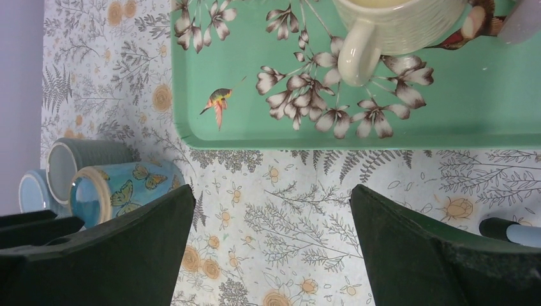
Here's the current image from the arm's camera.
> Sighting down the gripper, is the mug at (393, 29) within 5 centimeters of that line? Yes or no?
No
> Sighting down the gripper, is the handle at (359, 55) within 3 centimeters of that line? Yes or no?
No
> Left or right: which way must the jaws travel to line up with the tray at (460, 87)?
Right
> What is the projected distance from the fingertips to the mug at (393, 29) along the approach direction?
11.1 centimeters
